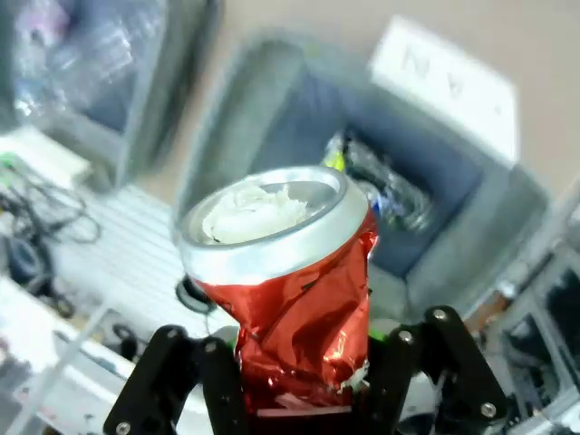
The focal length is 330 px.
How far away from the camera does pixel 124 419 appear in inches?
2.87

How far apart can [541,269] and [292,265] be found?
154.6 cm

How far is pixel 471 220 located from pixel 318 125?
189 millimetres

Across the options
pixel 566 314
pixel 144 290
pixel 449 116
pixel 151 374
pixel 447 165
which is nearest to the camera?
pixel 151 374

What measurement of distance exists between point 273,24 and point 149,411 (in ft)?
1.022

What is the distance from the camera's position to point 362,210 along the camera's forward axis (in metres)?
0.103

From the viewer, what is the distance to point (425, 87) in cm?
20.1

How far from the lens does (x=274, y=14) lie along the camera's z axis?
267mm

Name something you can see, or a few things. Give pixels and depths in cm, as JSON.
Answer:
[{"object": "black can", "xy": [381, 186], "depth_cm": 31.2}, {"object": "basket", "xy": [273, 109], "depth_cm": 29.3}, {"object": "red can", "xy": [292, 273], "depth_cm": 9.3}]

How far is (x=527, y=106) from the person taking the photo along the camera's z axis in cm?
25.5

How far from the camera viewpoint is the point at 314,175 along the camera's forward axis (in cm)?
12.0

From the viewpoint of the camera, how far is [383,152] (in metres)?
0.308

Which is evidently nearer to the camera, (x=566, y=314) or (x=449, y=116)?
(x=449, y=116)

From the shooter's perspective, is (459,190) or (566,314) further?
(566,314)

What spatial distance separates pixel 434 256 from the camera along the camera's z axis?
0.352 metres

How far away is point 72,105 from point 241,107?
0.852ft

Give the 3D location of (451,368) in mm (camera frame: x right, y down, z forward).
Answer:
(50, 46, 89)

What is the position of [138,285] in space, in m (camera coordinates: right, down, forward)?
(-0.330, 0.130, 0.635)
